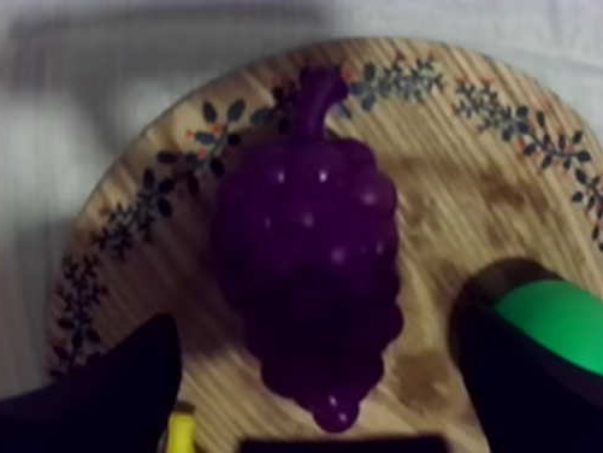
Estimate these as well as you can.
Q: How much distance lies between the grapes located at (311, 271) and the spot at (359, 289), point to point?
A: 0.017 meters.
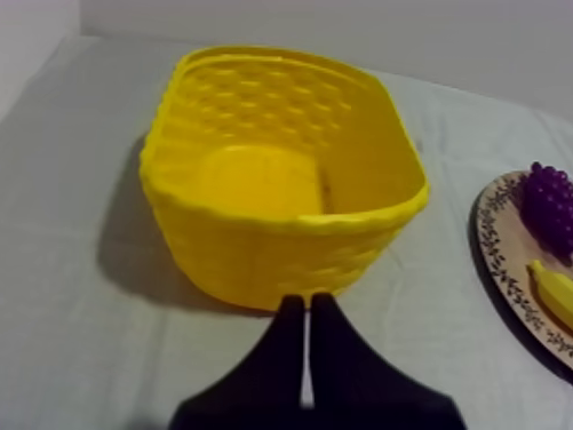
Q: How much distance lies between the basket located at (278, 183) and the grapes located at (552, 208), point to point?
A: 0.301 meters.
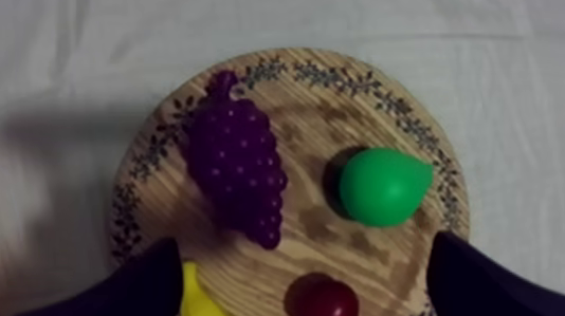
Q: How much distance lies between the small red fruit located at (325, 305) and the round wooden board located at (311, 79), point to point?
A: 0.190 meters.
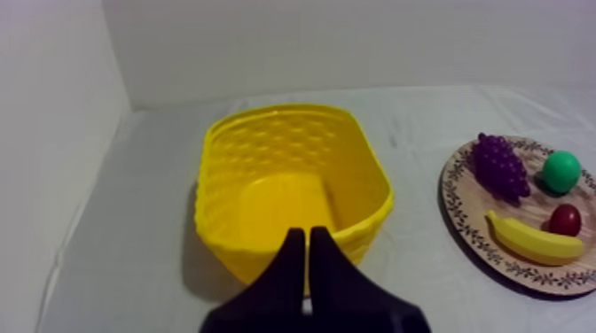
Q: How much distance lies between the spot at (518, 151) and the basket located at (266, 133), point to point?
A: 0.436 meters.
